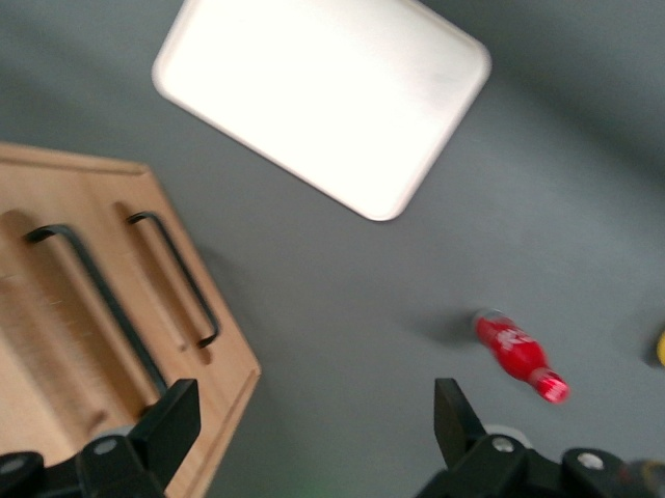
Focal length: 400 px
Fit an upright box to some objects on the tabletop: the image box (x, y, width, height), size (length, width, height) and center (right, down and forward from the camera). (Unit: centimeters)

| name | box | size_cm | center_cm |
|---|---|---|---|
| red coca-cola bottle | [474, 309, 95, 95] | [4.4, 3.9, 18.9] | [22.1, 12.1, 49.3] |

